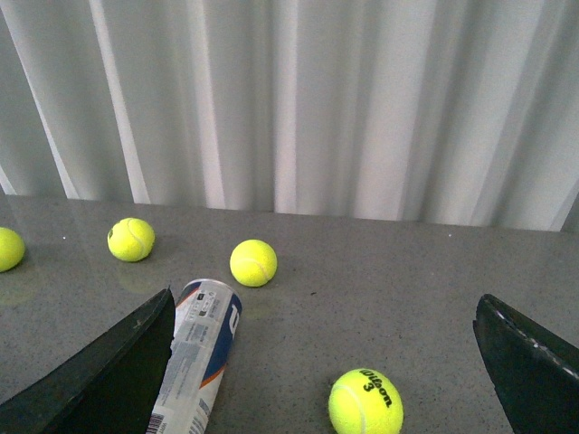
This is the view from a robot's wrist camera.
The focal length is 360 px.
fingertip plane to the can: 153 millimeters
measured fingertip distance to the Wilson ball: 241 millimeters
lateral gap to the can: left 91 millimeters
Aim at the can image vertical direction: down
